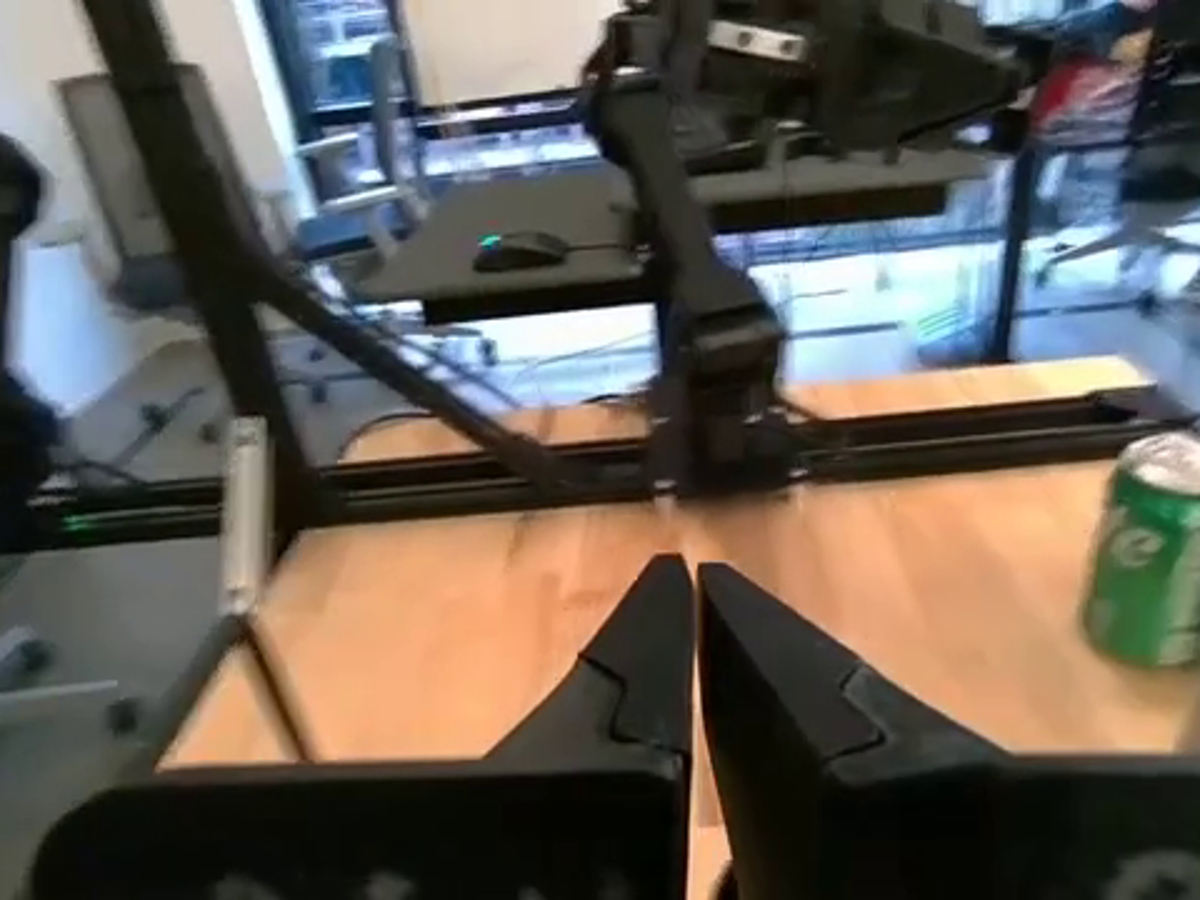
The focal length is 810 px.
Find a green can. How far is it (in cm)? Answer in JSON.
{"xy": [1166, 551], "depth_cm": 42.0}
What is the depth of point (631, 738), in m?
0.060
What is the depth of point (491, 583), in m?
0.598
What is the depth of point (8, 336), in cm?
67.3
